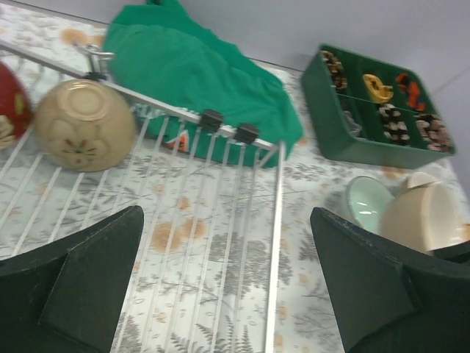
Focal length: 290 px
Prompt: Sideways adjustment for the beige bowl at (85,124)? Use mm.
Response: To line the gripper up with the beige bowl at (85,124), it needs to move 147 mm left.

Prompt: What advance is still needed to bring the fingertips level with the pale green bowl at (366,198)? Use mm.
Response: The approach-axis offset between the TCP and the pale green bowl at (366,198) is 217 mm.

Prompt: How far do I shift left or right to line up with the pale green bowl at (366,198)? Use mm.
Response: The horizontal offset in the image from the tool tip to the pale green bowl at (366,198) is 242 mm right.

Prompt: Tell me the sideways distance I'd have to cover to line up with the red floral bowl at (15,107). Use mm.
Response: In the left-right direction, the red floral bowl at (15,107) is displaced from the claw by 220 mm left.

Prompt: How far must you still advance to be level with the beige bowl at (85,124)? Use mm.
Response: The gripper's remaining advance to be level with the beige bowl at (85,124) is 147 mm.

